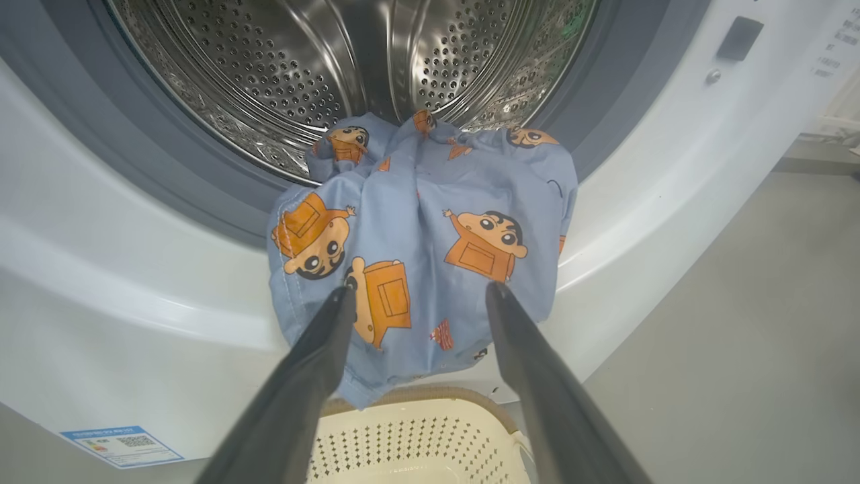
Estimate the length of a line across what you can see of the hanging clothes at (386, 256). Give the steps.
Actual span ~ 16.6 cm
Endpoints: (268, 234), (555, 289)
Span in pixels = sqrt((555 - 268)**2 + (289 - 234)**2) = 292 px
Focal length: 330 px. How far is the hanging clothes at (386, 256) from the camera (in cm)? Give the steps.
Distance = focal length * actual span / span in pixels = 330 * 16.6 / 292 = 18.8 cm
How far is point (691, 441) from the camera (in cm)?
45.2
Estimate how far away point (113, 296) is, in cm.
19.2
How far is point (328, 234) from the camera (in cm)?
19.2
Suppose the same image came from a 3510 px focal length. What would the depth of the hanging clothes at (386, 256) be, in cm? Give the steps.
Distance = focal length * actual span / span in pixels = 3510 * 16.6 / 292 = 199.5 cm
